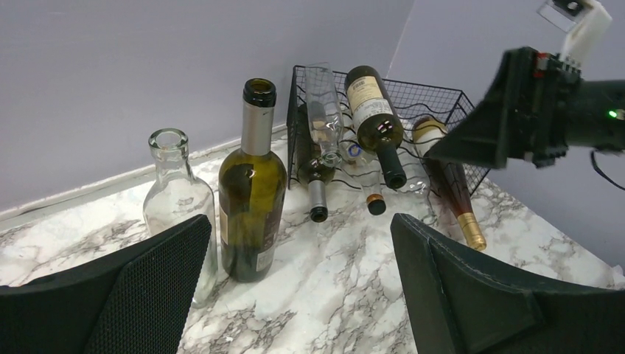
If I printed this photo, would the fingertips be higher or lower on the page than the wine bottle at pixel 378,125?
Lower.
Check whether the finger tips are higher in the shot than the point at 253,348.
Yes.
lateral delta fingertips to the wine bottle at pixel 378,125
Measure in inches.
Right: 4.2 in.
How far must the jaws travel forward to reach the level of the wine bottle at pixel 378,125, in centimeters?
About 30.2 cm.
